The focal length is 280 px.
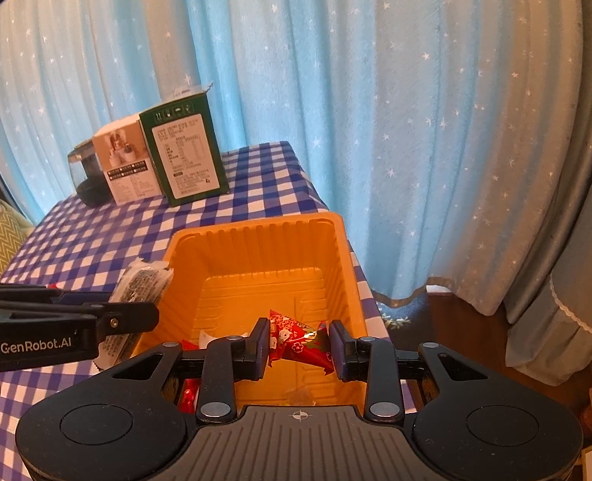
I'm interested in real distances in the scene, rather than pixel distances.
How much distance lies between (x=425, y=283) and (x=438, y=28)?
0.984 metres

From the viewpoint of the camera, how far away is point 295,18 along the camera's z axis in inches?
23.21

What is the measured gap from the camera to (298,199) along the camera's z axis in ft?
1.602

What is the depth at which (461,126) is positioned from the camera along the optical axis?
2.277 feet

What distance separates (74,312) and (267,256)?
268mm

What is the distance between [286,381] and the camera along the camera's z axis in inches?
10.01

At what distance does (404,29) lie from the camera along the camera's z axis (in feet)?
1.749

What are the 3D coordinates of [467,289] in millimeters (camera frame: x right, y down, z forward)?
(753, 208, 1094)

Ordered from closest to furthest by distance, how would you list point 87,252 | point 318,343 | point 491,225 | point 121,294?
point 318,343 < point 121,294 < point 87,252 < point 491,225

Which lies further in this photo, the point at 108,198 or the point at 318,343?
the point at 108,198

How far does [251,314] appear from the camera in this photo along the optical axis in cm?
32.4

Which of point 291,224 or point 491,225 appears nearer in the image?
point 291,224

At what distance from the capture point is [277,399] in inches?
9.41

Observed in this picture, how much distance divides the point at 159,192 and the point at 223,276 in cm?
34.4

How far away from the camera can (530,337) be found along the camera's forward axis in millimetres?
783

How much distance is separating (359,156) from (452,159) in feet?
0.960

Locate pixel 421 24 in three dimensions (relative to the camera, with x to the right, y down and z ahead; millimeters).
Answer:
(304, -537, 513)

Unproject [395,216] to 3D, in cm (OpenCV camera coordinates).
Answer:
(31.9, -7.8, 88.9)

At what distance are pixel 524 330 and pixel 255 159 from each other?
114.9 cm

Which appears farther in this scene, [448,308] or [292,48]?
[448,308]

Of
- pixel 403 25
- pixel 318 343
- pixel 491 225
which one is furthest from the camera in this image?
pixel 491 225

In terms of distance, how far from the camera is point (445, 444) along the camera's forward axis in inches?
1.57

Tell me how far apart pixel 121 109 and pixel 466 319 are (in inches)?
61.63
